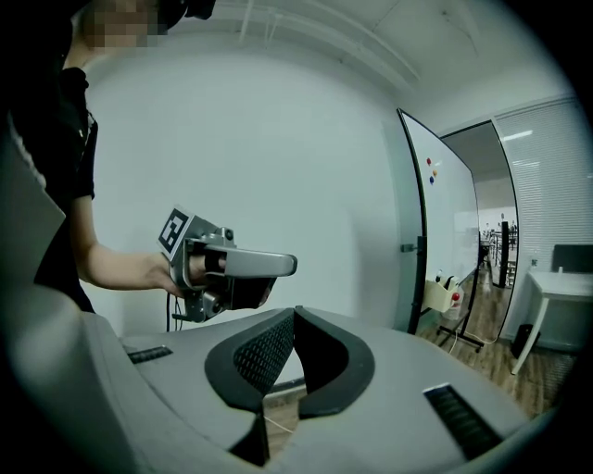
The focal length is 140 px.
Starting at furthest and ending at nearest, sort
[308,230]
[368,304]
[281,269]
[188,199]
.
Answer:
[368,304]
[308,230]
[188,199]
[281,269]

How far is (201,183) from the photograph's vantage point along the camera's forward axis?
0.582 meters

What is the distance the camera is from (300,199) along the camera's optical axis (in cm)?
76.8

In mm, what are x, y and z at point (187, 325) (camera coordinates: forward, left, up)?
(508, 533, -434)

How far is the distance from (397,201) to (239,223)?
49.54 inches

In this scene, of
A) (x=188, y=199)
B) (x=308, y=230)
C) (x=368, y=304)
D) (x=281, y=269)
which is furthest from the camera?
(x=368, y=304)

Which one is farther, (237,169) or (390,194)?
(390,194)

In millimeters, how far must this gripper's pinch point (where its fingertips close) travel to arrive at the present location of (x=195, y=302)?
136

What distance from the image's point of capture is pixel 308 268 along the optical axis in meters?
0.780

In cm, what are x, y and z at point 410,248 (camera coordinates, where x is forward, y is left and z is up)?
(105.6, -100.9, -11.1)

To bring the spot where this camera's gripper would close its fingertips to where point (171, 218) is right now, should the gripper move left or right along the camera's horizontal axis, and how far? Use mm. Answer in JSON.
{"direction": "left", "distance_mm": 167}

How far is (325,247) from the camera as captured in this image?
824 millimetres

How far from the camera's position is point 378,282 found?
100.6 cm

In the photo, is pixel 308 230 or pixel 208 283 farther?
pixel 308 230

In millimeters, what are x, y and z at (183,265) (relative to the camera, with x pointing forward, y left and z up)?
(134, 131, -34)

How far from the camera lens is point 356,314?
0.924 m

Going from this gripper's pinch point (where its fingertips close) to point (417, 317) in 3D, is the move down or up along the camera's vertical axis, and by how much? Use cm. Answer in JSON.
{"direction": "down", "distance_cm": 24.3}

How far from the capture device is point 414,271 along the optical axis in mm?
1050

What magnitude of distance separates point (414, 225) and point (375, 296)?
0.738 meters

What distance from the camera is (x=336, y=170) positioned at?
2.841 feet

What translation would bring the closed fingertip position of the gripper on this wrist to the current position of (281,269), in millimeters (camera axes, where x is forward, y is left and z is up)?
(46, 11, 16)

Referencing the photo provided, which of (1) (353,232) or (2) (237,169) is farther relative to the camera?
(1) (353,232)

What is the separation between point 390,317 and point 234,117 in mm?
1986

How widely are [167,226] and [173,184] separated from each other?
0.615 m

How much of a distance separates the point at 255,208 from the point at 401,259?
4.197 feet

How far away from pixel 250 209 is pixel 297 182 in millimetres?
305

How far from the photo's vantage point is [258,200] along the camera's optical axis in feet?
2.248
